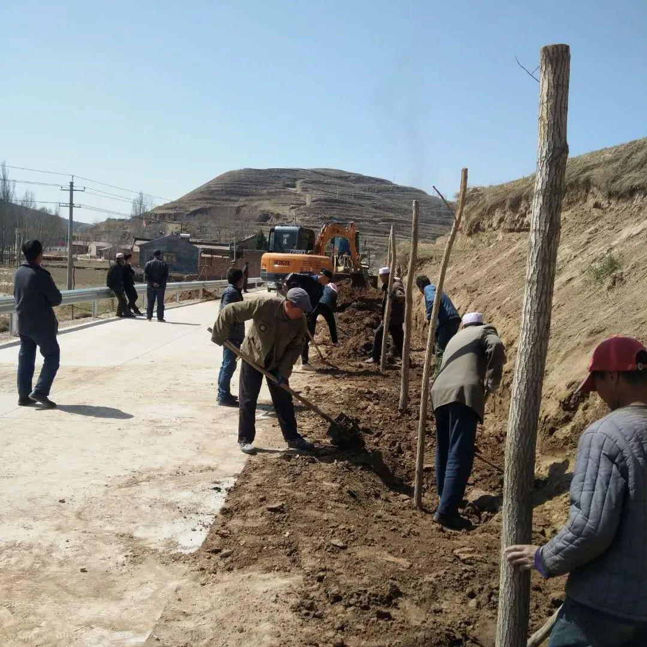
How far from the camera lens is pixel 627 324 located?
7.32m

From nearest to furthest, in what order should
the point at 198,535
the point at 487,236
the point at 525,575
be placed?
the point at 525,575 → the point at 198,535 → the point at 487,236

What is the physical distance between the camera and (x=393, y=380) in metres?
11.8

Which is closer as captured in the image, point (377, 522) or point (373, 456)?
point (377, 522)

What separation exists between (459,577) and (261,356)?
3.34m

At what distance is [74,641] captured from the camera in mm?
3637

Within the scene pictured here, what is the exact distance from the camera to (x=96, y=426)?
7750 mm

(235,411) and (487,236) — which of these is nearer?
(235,411)

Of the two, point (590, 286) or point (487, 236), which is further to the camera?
point (487, 236)

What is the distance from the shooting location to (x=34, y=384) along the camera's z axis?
9.98 m

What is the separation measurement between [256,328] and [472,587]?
3.65m

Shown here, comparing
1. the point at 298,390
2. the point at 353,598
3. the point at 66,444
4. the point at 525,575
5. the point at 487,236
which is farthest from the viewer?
the point at 487,236

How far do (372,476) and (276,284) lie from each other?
2090cm

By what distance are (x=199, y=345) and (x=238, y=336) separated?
5153mm

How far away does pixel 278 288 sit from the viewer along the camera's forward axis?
2662 cm

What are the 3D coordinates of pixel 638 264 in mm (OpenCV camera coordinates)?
(4209, -789, 9312)

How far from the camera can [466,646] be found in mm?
3777

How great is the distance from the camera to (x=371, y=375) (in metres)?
12.2

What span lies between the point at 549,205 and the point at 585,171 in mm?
14058

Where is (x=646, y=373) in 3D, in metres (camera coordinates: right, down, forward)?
(1.22, 0.19, 2.63)

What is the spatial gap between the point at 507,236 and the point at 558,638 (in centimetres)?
1807

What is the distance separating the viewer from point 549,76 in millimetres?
3400

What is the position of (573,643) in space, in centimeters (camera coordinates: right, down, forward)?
(95, 122, 266)
